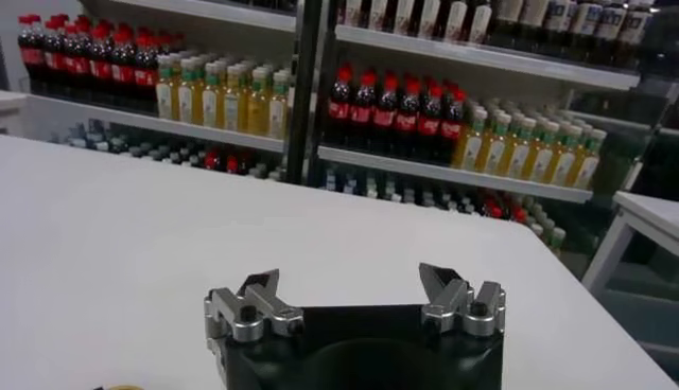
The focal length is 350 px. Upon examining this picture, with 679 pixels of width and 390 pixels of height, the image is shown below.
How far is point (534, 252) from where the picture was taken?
1.816 ft

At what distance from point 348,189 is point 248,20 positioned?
604 mm

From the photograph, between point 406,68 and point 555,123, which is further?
point 406,68

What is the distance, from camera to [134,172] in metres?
0.580

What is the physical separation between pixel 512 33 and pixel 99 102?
1.290 meters

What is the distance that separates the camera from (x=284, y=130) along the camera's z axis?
111.3cm

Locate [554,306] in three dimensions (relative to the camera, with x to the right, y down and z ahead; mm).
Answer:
(263, 134, 435)

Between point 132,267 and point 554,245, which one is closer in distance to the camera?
point 132,267

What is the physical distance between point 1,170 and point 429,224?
655mm

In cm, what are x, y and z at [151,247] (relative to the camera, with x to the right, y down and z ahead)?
(-22.6, 5.7, 41.2)

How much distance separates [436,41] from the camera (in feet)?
3.207

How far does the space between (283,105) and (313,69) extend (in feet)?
0.627

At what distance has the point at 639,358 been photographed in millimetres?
375

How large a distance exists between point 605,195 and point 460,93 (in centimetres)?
54.0

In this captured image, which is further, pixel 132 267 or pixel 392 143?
pixel 392 143

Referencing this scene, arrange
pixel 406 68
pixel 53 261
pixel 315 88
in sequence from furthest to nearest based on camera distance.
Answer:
1. pixel 406 68
2. pixel 315 88
3. pixel 53 261

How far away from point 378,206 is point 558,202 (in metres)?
0.981

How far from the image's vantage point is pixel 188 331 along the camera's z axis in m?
0.315

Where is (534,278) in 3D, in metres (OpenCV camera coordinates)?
(0.265, 0.110, 0.486)

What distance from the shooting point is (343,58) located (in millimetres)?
1281

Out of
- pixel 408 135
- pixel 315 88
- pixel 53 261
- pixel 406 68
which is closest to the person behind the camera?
pixel 53 261

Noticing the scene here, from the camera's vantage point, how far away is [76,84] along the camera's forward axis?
1.109m

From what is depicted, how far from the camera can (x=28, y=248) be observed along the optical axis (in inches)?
14.83
